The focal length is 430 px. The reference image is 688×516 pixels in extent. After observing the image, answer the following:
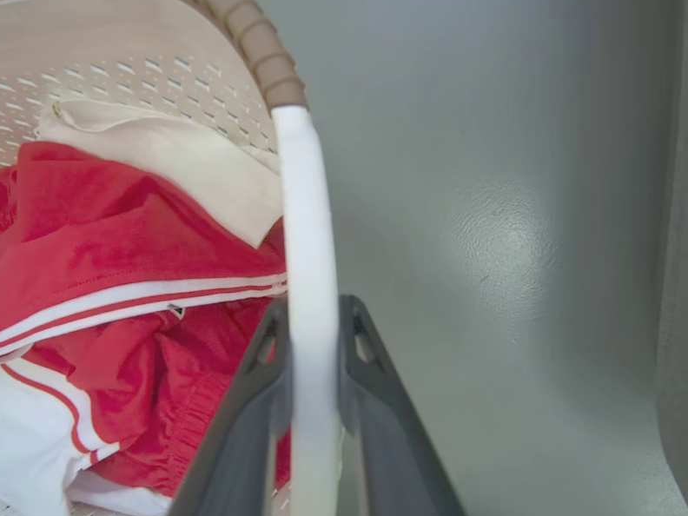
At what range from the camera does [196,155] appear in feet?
0.590

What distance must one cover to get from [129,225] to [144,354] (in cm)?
5.4

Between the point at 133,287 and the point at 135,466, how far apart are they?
0.273 feet

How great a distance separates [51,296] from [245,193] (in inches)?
3.49

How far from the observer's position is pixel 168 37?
14.1 centimetres

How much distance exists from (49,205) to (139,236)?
43 mm

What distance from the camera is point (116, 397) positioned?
0.541 feet

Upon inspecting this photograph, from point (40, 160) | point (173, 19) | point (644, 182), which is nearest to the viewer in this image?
point (173, 19)

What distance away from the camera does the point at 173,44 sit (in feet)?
0.471

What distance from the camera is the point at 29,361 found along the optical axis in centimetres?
16.8

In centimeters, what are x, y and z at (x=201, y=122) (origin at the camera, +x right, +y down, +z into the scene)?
(-6.2, -5.8, 18.0)

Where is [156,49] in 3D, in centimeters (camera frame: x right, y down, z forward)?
(-6.7, -7.5, 14.8)

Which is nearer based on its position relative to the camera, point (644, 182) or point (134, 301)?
point (134, 301)

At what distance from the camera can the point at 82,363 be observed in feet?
0.529

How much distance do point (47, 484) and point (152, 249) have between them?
0.363 ft

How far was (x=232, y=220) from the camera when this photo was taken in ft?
0.608

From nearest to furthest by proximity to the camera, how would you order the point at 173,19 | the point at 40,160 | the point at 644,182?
1. the point at 173,19
2. the point at 40,160
3. the point at 644,182

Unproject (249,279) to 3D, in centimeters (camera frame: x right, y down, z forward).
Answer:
(-4.0, 0.9, 18.0)

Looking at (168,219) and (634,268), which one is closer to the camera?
(168,219)

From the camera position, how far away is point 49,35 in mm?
141

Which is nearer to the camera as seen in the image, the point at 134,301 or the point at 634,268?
the point at 134,301

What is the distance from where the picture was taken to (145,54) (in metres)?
0.150

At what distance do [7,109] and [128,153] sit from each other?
61 mm
